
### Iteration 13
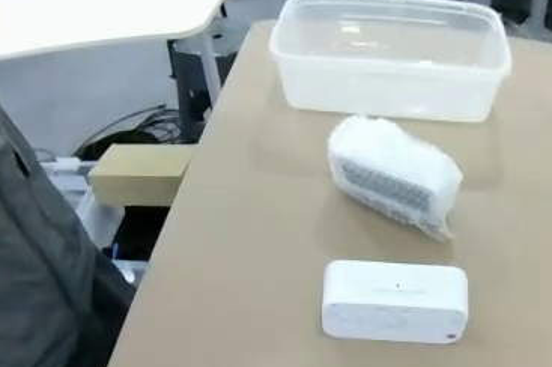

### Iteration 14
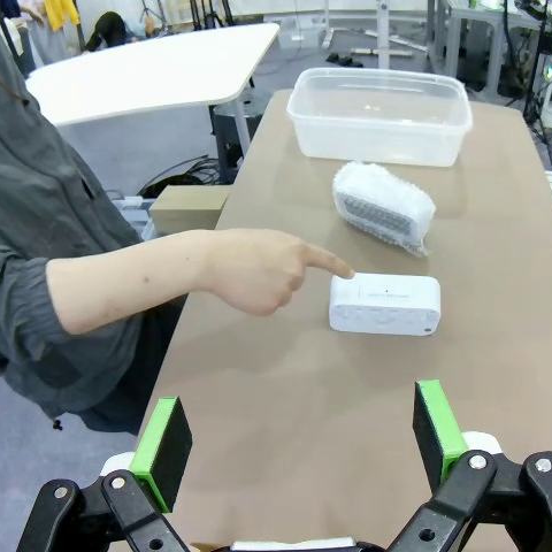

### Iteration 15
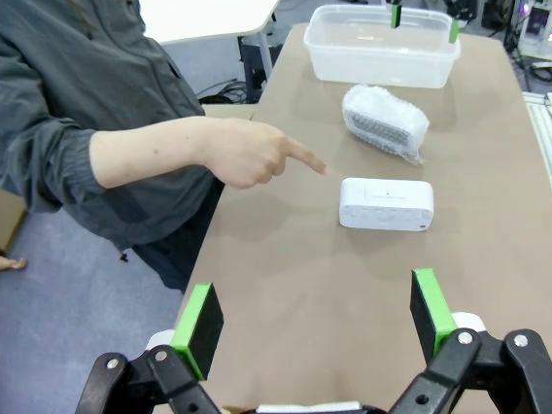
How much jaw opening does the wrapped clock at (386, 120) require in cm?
9.6 centimetres

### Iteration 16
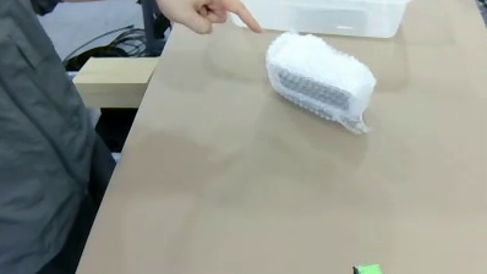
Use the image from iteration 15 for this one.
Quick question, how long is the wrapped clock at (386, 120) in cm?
15.5 centimetres
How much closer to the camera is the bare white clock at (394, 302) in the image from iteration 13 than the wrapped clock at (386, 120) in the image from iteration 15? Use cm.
9.3 centimetres
